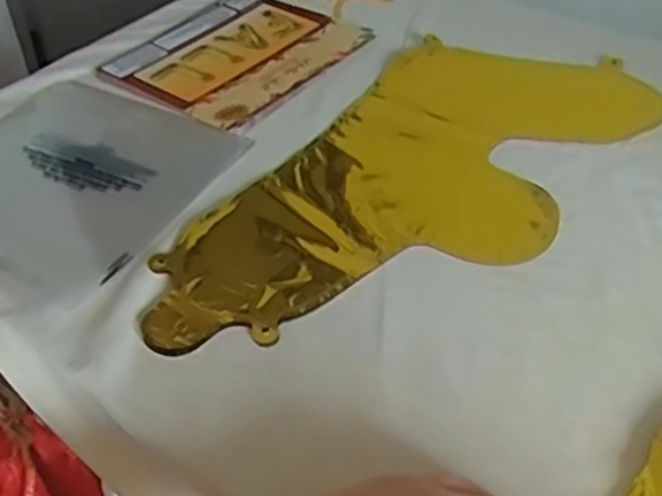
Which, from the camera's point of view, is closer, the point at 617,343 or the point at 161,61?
the point at 617,343

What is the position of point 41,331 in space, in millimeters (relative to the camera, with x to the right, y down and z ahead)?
(-177, 51, 458)

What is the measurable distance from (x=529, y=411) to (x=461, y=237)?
0.14 meters

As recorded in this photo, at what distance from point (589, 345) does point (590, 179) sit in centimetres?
15.6

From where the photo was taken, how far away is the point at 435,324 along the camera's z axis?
452mm

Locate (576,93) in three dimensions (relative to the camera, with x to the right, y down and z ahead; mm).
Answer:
(200, -127, 634)

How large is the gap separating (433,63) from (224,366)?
1.154 feet

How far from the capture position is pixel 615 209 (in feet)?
1.73

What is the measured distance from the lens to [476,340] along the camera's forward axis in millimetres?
446

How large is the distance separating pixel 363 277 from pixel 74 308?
181 millimetres

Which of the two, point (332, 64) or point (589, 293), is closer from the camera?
point (589, 293)

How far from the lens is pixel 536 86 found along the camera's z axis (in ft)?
2.10

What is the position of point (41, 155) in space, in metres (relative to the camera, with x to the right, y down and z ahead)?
(-0.228, -0.073, 0.591)

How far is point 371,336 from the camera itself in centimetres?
44.6

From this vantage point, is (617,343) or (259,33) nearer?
(617,343)

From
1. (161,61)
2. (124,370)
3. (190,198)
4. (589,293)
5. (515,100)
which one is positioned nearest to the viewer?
(124,370)

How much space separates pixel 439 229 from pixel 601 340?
12.6 cm

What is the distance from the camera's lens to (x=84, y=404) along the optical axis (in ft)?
1.37

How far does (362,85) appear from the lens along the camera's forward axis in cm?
64.9

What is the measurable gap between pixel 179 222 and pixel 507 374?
0.791 ft

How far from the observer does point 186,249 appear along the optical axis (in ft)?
1.62

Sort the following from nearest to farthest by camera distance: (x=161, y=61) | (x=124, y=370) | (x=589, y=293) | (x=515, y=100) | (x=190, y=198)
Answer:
(x=124, y=370), (x=589, y=293), (x=190, y=198), (x=515, y=100), (x=161, y=61)

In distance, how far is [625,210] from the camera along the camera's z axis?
0.52 m
